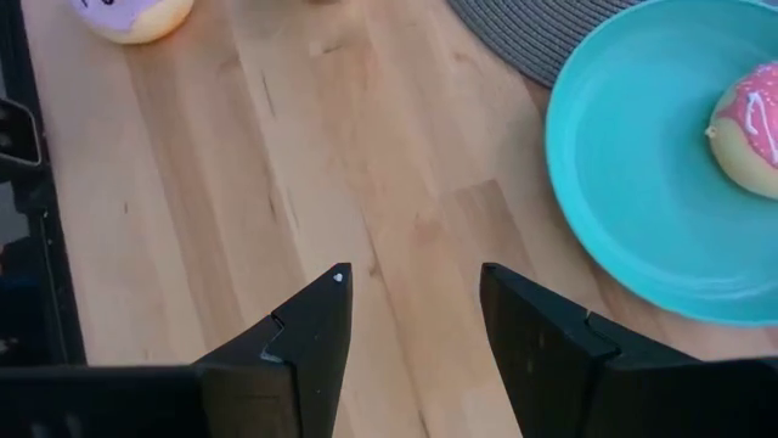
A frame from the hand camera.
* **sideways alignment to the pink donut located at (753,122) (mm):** right 193
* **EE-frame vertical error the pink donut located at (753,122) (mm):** up 29
